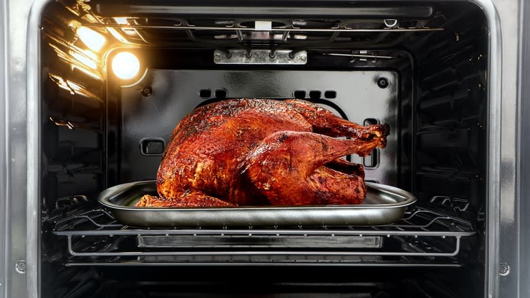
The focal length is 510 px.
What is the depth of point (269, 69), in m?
0.856
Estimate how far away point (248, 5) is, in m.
0.632
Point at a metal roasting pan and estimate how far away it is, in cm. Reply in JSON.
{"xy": [255, 216], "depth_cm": 63.6}
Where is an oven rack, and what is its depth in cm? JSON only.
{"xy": [263, 244], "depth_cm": 76.7}
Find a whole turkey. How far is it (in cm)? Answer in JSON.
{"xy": [263, 156], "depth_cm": 67.9}
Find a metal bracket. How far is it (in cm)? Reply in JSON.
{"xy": [260, 57], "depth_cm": 84.1}
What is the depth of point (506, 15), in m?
0.614
